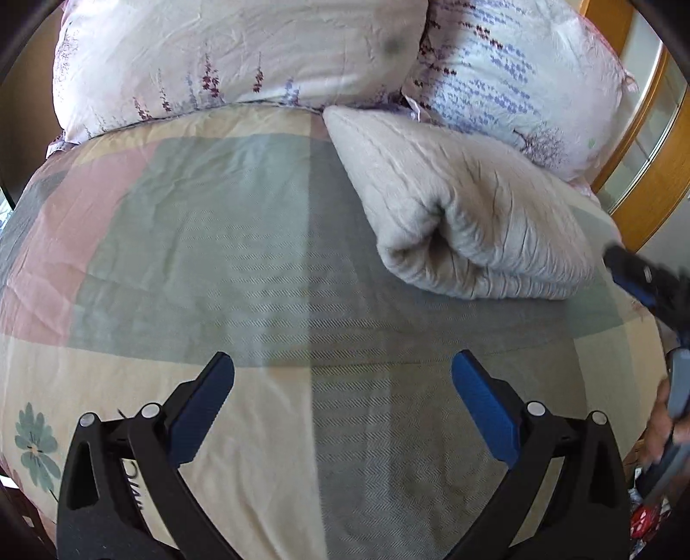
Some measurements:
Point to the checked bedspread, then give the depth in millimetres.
(194,241), 155 mm
